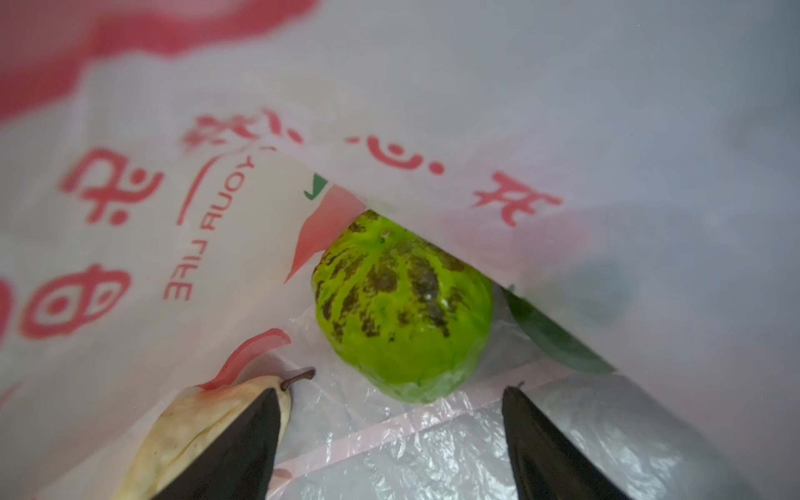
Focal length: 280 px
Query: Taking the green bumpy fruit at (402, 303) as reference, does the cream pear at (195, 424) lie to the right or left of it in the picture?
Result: Left.
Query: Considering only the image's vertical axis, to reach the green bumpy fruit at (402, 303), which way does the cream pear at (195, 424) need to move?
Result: Up.
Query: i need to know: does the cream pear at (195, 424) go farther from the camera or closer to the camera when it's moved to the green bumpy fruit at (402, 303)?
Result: Closer.
